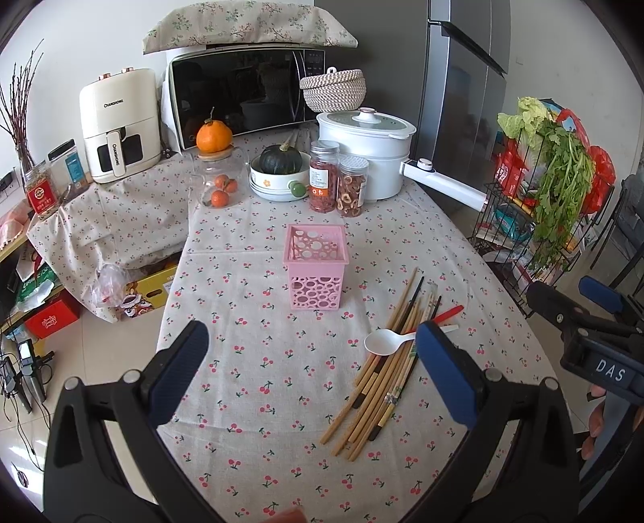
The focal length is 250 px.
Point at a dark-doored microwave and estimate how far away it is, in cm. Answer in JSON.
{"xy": [249, 86], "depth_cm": 53.2}
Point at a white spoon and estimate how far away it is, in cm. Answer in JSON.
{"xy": [383, 342], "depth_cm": 29.5}
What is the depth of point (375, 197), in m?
0.546
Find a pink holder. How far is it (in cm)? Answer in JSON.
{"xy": [316, 282], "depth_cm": 31.2}
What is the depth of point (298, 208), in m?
0.544
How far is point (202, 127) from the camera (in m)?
0.447
